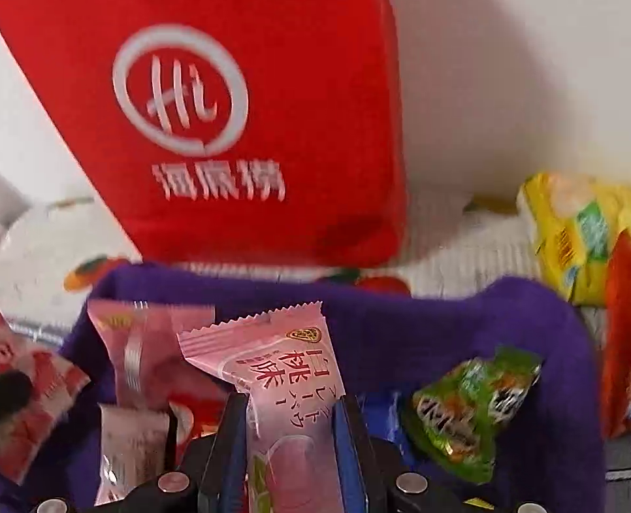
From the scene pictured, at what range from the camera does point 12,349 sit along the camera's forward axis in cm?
14.4

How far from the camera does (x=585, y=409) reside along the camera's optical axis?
16.3 cm

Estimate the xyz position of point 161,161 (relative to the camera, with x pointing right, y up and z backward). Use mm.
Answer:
(-100, 64, -246)

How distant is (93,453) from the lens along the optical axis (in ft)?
0.716

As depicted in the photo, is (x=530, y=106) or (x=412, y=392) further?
(x=530, y=106)

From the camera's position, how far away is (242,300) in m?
0.259

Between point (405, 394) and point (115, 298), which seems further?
point (115, 298)

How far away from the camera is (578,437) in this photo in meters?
0.156

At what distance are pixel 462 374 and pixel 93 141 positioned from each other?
0.273m

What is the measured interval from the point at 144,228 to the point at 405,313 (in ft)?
0.708

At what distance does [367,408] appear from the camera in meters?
0.198

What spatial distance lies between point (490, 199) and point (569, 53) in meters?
0.153

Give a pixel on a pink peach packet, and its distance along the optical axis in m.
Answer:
(285, 428), 0.113 m

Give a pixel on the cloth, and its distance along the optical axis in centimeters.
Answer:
(546,356), 19.7 centimeters

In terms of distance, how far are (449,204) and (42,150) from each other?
0.463m

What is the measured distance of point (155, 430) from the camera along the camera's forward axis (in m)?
0.198

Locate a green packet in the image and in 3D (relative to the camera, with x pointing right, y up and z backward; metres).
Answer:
[474,415], at (0.077, -0.073, -0.169)

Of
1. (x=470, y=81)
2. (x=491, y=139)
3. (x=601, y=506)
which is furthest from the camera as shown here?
(x=491, y=139)

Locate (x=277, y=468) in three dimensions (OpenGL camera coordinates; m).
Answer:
(-0.011, -0.062, -0.106)

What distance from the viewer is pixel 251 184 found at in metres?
0.247
